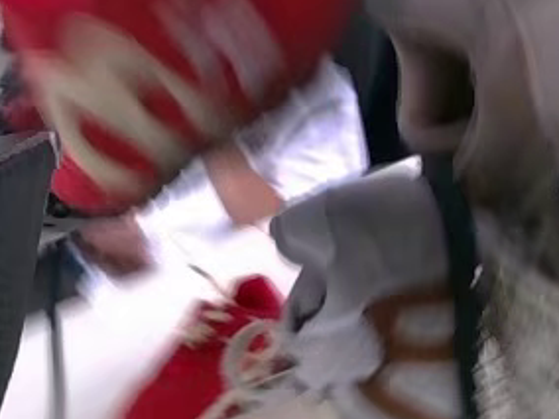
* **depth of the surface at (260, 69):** 19.6 cm.
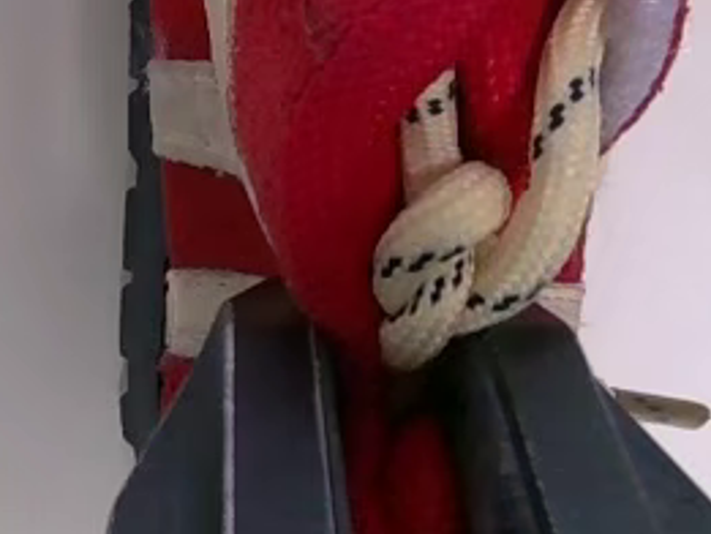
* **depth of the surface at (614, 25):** 7.2 cm.
